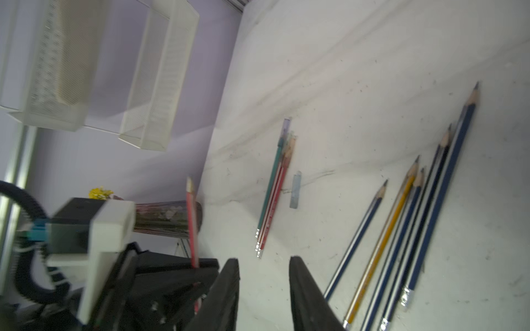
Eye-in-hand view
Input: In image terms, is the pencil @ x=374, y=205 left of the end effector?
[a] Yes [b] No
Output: b
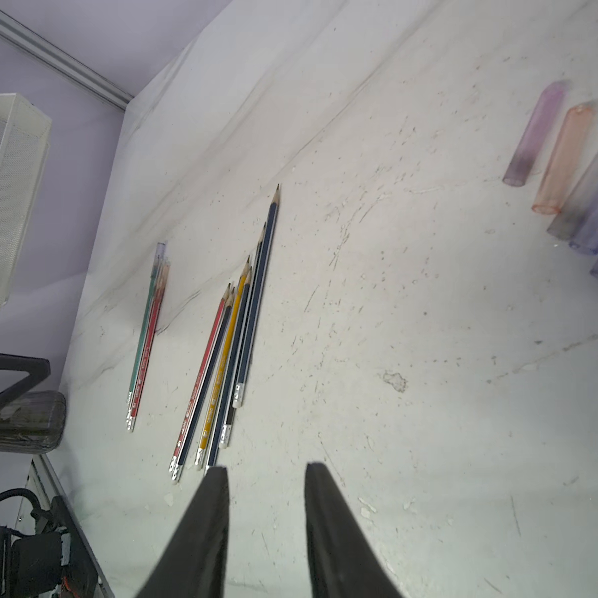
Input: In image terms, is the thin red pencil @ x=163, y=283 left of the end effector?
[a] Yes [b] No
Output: a
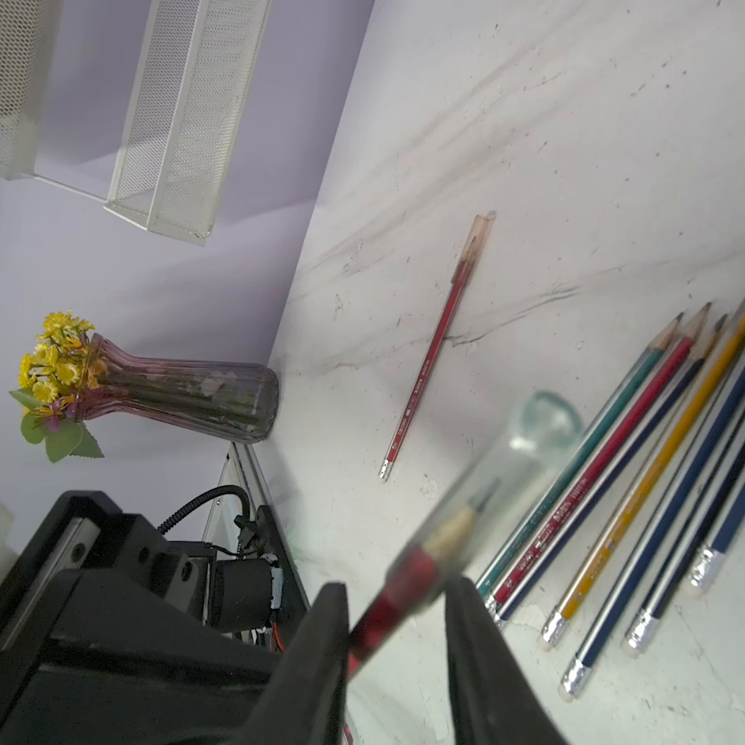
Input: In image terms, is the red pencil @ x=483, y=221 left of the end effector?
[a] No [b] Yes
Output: a
